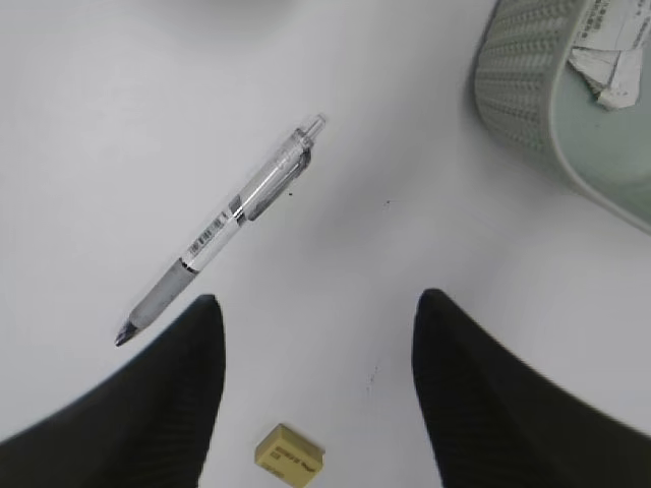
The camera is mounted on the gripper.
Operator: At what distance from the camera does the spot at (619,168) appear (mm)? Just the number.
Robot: 260
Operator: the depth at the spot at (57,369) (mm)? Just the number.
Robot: 250
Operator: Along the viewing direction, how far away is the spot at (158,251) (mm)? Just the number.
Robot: 239
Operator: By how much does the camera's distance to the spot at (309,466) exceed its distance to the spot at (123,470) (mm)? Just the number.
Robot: 214
